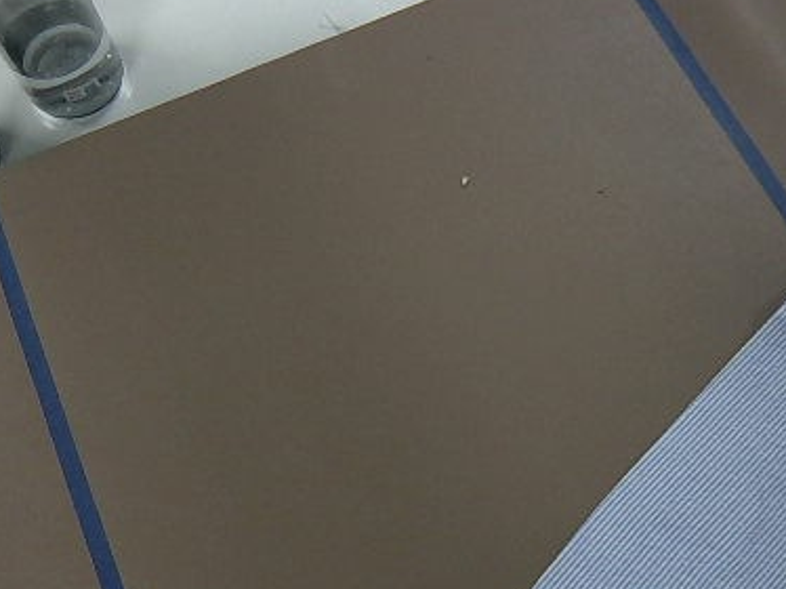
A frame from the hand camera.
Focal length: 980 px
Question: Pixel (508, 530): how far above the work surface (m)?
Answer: ~0.000 m

